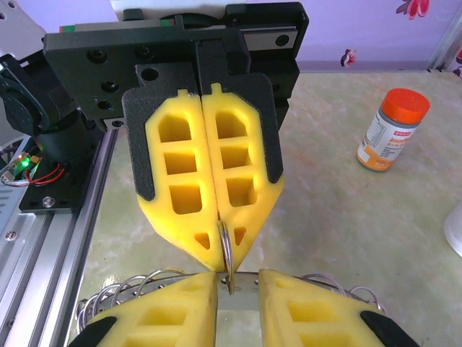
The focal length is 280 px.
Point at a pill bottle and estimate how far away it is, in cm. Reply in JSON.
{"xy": [403, 108], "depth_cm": 33.4}
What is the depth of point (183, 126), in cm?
10.0
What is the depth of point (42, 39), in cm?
29.2
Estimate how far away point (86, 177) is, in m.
0.37
